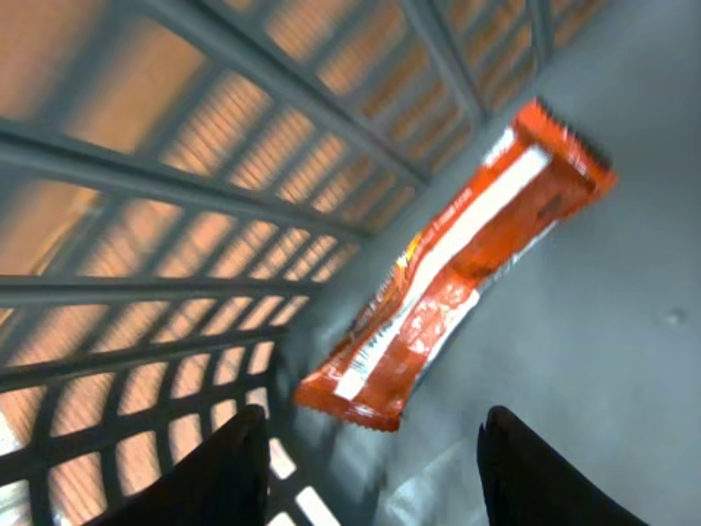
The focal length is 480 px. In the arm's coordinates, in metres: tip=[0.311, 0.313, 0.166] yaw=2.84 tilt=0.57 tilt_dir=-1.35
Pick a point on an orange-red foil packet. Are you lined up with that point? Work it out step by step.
Orange-red foil packet: pixel (541, 176)
Going straight down, the gripper lands at: (461, 343)
Offset right in the image ≈ 0.036 m
Offset up in the image ≈ 0.076 m
Image right, in the arm's axes = (cos(yaw), sin(yaw)) = (cos(2.84), sin(2.84)) = (-0.955, 0.297)
Image up, in the arm's axes = (-sin(yaw), cos(yaw)) = (-0.297, -0.955)
Move = offset right × image right + offset up × image up = 0.036 × (-0.955, 0.297) + 0.076 × (-0.297, -0.955) = (-0.057, -0.062) m
Target = tip + move = (0.311, 0.313) + (-0.057, -0.062) = (0.254, 0.251) m
Distance to move = √((-0.057)² + (-0.062)²) = 0.084 m
Lined up (within 0.02 m)? 0.084 ≥ 0.02, so no
